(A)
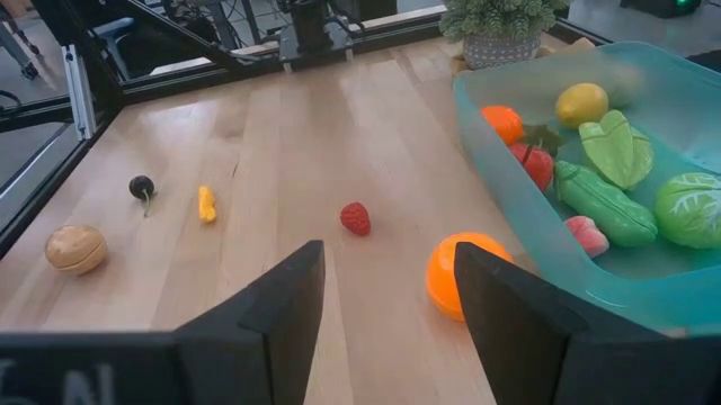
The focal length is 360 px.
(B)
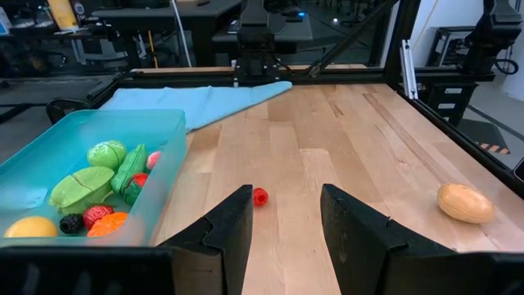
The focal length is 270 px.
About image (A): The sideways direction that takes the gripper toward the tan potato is left.
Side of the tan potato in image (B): right.
